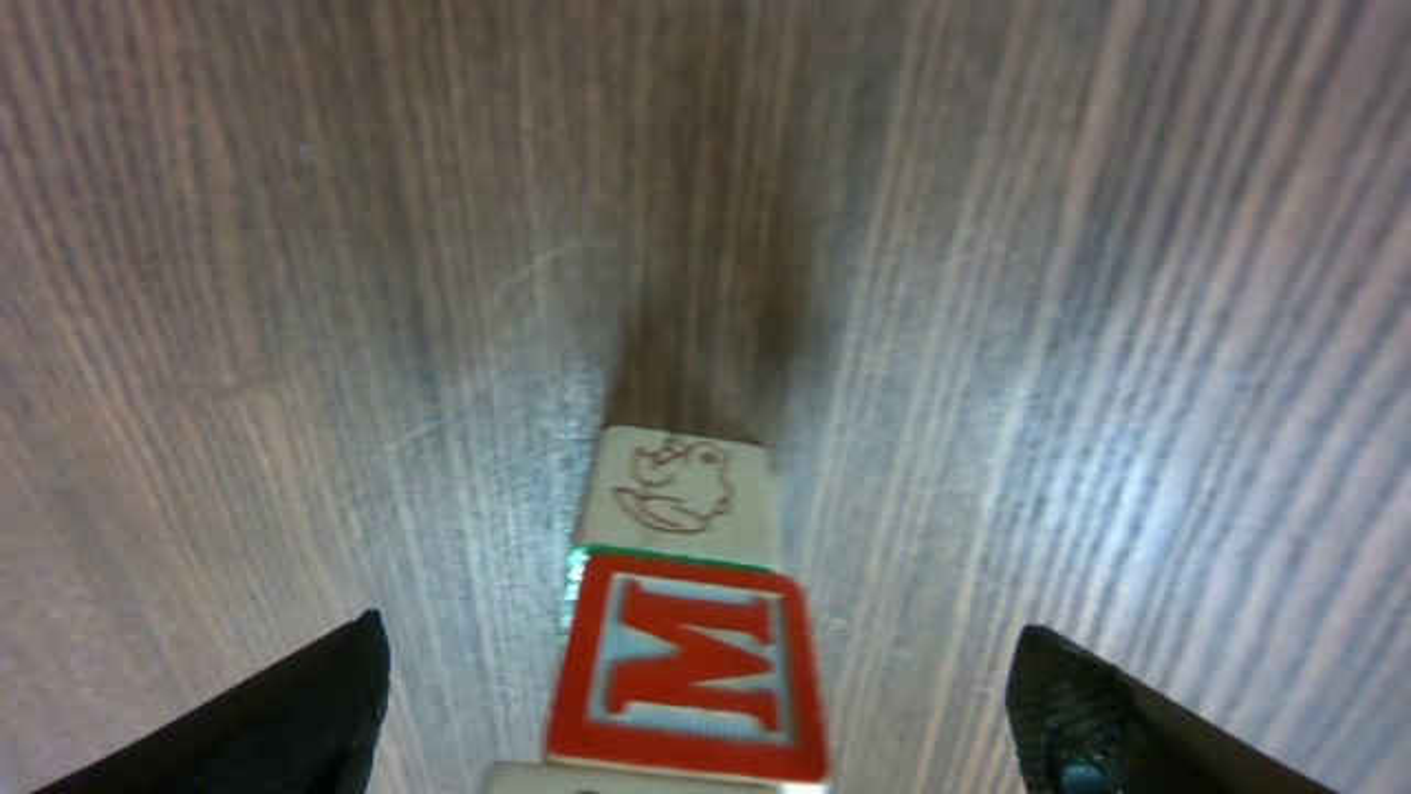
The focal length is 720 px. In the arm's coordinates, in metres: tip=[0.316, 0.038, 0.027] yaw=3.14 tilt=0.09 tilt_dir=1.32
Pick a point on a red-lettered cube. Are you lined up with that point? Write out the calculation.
Red-lettered cube: at (688, 684)
Where the gripper would land: (704, 481)
Error right in the picture ≈ 0.000 m
Error up in the picture ≈ 0.009 m, ignoring height (the point only appears below the landing spot because of the viewpoint)
Picture right, in the arm's axes = (cos(yaw), sin(yaw)) = (cos(3.14), sin(3.14)) = (-1.000, 0.002)
Picture up, in the arm's axes = (-sin(yaw), cos(yaw)) = (-0.002, -1.000)
Move = error right × picture right + error up × picture up = 0.000 × (-1.000, 0.002) + 0.009 × (-0.002, -1.000) = (0.000, -0.009) m
Target = tip + move = (0.316, 0.038) + (0.000, -0.009) = (0.316, 0.029) m
Length of the move = √(0.000² + (-0.009)²) = 0.009 m
Lined up (within 0.02 m)? 0.009 < 0.02, so yes
